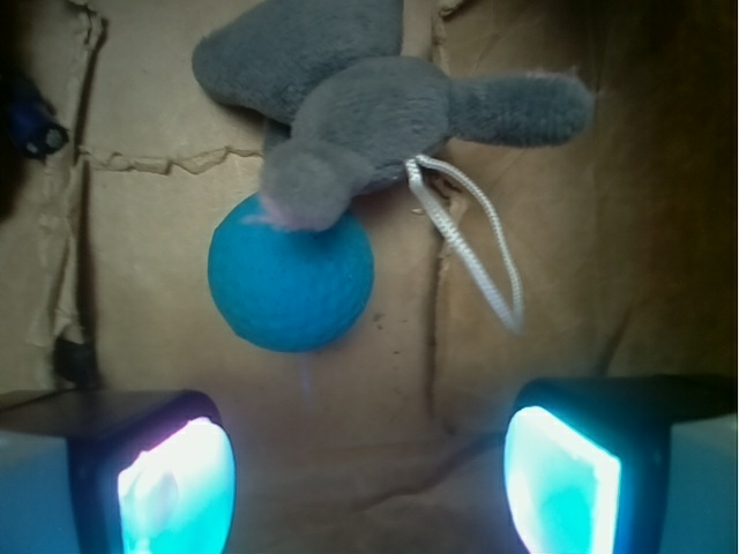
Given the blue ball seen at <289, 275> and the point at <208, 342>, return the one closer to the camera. blue ball seen at <289, 275>
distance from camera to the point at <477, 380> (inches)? 4.6
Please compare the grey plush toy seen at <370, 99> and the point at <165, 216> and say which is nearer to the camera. grey plush toy seen at <370, 99>
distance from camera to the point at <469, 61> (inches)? 4.1
